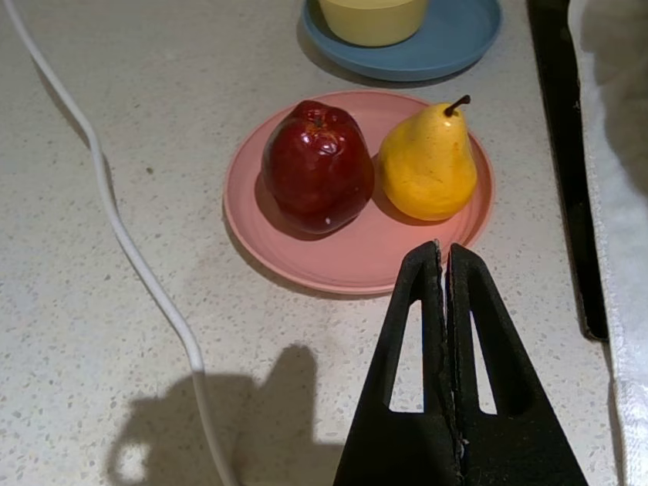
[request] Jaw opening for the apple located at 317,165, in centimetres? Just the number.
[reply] 7.7
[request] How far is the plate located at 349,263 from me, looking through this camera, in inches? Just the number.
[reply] 14.1
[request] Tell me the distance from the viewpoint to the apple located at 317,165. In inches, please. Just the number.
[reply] 12.4
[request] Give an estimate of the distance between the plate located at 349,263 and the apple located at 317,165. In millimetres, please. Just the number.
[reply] 76
